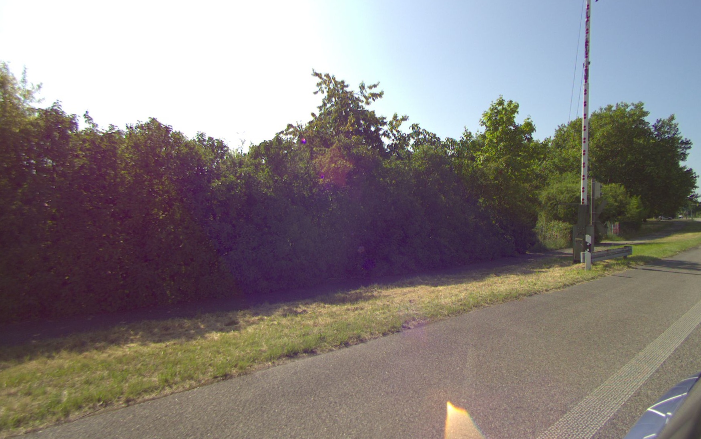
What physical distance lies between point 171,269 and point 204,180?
2.15 m

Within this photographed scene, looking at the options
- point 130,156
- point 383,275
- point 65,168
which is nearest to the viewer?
point 65,168

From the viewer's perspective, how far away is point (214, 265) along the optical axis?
9.04 m

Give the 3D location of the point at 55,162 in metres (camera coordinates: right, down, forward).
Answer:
(-6.31, -1.18, 8.33)

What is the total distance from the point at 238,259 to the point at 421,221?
24.4 feet

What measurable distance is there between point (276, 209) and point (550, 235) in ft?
66.7

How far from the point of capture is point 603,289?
8.30 m

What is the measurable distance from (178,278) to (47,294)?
2.19 m

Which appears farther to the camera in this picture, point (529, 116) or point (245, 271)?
point (529, 116)

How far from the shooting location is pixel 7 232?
690 cm

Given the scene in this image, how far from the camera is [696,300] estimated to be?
7.33 meters

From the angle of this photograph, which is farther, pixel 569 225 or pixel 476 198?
pixel 569 225

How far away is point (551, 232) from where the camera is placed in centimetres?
2506

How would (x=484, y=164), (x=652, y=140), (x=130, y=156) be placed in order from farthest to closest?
(x=652, y=140)
(x=484, y=164)
(x=130, y=156)

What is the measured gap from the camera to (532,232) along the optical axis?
2242 cm

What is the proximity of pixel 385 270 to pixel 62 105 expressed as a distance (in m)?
9.19

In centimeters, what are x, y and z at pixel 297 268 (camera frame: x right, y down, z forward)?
(-137, 121, 1029)

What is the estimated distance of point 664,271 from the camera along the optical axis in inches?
441

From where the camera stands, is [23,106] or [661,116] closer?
[23,106]

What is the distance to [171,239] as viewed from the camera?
804 centimetres

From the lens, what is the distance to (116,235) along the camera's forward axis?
25.6 ft

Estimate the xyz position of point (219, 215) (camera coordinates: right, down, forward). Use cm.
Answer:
(-319, -8, 960)

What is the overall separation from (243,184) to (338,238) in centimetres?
352
